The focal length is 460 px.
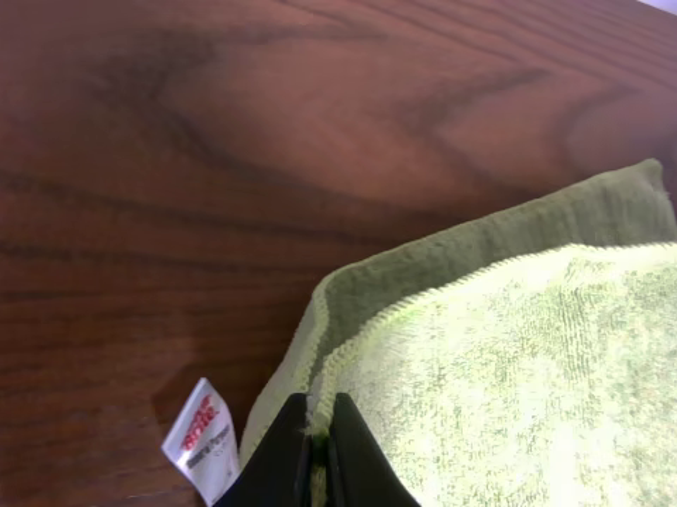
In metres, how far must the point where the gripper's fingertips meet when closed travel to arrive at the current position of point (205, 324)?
0.06

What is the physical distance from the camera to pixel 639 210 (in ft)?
0.85

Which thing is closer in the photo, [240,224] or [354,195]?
[240,224]

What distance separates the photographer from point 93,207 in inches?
5.06

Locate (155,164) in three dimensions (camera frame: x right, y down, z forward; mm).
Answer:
(-57, -28, 139)

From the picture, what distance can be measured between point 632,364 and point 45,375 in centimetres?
21.3

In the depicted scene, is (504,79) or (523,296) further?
(504,79)

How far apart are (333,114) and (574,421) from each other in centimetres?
15.2

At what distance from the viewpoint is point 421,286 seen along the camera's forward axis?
17.7 cm

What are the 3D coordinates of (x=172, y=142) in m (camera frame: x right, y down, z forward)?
(-0.053, -0.035, 0.143)

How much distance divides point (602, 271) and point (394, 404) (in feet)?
0.34

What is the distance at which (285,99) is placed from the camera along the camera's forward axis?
166mm

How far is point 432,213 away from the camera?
7.60 inches

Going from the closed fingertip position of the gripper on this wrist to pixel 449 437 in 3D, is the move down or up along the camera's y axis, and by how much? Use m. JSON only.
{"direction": "down", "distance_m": 0.028}

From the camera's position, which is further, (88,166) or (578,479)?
(578,479)

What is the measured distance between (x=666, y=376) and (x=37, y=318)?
0.778 ft

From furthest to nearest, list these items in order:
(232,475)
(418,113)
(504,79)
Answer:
(504,79) → (418,113) → (232,475)

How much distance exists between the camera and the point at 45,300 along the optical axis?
0.392ft

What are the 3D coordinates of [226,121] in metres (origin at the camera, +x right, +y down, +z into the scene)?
(-0.038, -0.045, 0.153)

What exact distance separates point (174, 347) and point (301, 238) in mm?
56

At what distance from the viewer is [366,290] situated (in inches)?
6.57

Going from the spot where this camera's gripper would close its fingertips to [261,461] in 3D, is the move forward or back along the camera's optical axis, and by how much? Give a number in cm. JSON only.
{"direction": "back", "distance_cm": 3.1}

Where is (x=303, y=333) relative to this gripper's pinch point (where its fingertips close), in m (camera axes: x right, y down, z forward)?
(-0.006, -0.007, 0.059)

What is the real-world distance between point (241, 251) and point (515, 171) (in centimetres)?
14.3

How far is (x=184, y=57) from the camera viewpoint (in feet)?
0.49

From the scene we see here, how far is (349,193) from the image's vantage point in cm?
17.4

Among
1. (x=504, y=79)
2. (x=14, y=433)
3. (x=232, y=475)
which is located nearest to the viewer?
(x=14, y=433)
